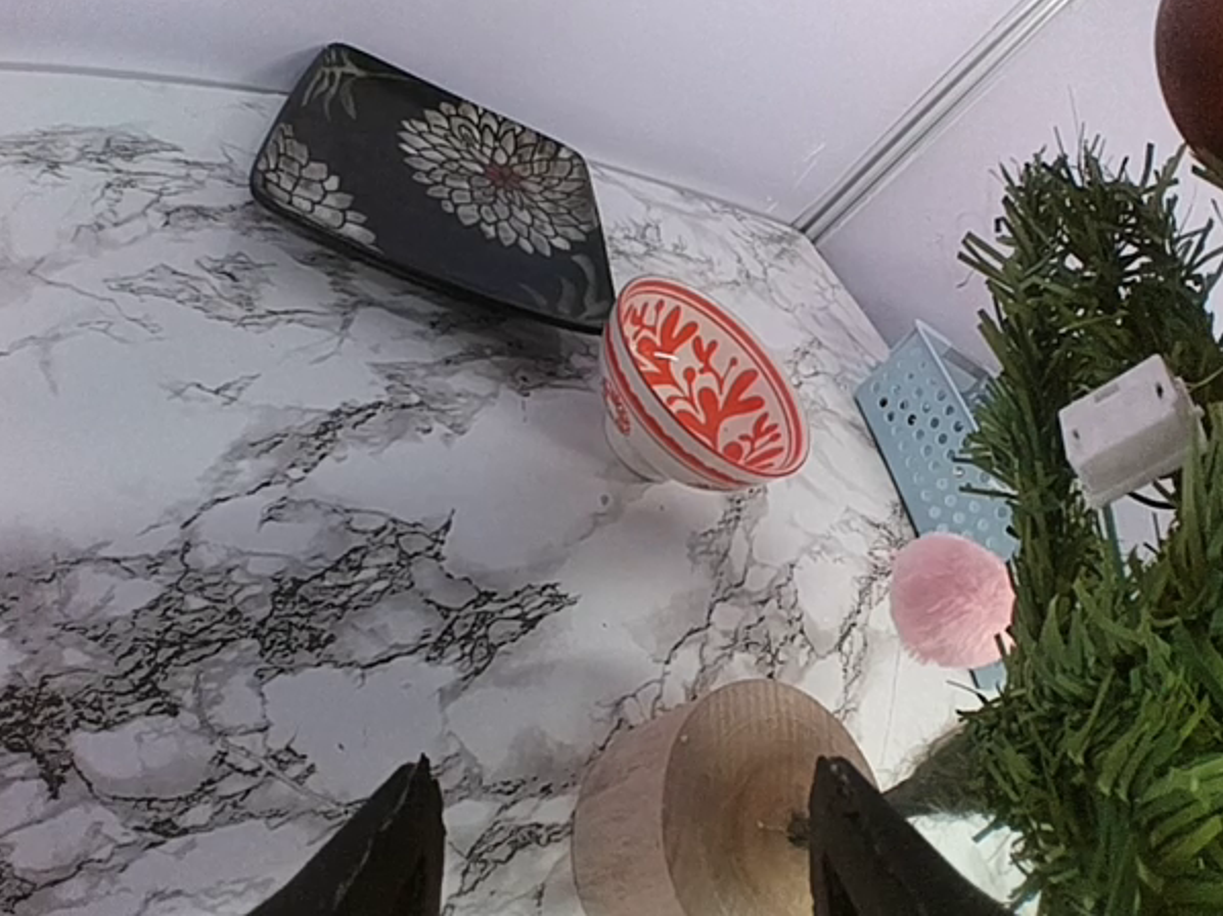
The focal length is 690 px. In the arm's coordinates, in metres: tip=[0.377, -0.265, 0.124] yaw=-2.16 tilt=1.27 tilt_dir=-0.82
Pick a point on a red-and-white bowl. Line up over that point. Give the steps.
Red-and-white bowl: pixel (698, 385)
Going straight down, the gripper lands at: (381, 861)
Offset right in the image ≈ 0.114 m
Offset up in the image ≈ 0.245 m
Image right, in the arm's axes = (cos(yaw), sin(yaw)) = (cos(-2.16), sin(-2.16)) = (-0.556, -0.831)
Image up, in the arm's axes = (-sin(yaw), cos(yaw)) = (0.831, -0.556)
Move = offset right * image right + offset up * image up = 0.114 * (-0.556, -0.831) + 0.245 * (0.831, -0.556) = (0.140, -0.231) m
Goal = tip + move = (0.377, -0.265) + (0.140, -0.231) = (0.517, -0.496) m
Length of the move = sqrt(0.140^2 + (-0.231)^2) = 0.270 m
Lined up already (within 0.02 m)? 0.270 >= 0.02, so no
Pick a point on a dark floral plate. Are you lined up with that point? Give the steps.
Dark floral plate: pixel (440, 180)
Going straight down, the gripper lands at: (381, 861)
Offset right in the image ≈ -0.048 m (measured parallel to the ground, though from here the point appears right of the landing spot)
Offset up in the image ≈ 0.330 m
Image right, in the arm's axes = (cos(yaw), sin(yaw)) = (cos(-2.16), sin(-2.16)) = (-0.556, -0.831)
Image up, in the arm's axes = (-sin(yaw), cos(yaw)) = (0.831, -0.556)
Move = offset right * image right + offset up * image up = -0.048 * (-0.556, -0.831) + 0.330 * (0.831, -0.556) = (0.301, -0.144) m
Goal = tip + move = (0.377, -0.265) + (0.301, -0.144) = (0.678, -0.409) m
Length of the move = sqrt(0.301^2 + (-0.144)^2) = 0.334 m
Lined up (within 0.02 m)? 0.334 >= 0.02, so no
